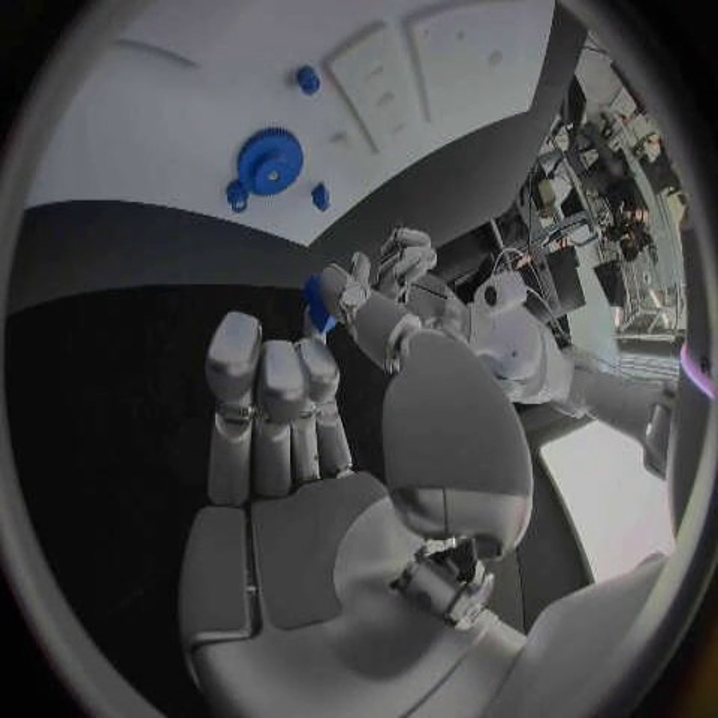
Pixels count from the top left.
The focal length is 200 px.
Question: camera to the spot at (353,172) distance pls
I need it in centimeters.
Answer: 20.6 cm

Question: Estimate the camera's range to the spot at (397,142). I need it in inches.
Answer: 7.0 in

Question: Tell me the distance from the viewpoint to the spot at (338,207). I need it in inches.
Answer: 10.2 in

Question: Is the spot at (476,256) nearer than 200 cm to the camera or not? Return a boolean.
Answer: True

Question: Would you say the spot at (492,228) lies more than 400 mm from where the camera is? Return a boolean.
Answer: True

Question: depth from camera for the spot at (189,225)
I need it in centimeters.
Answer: 16.0 cm

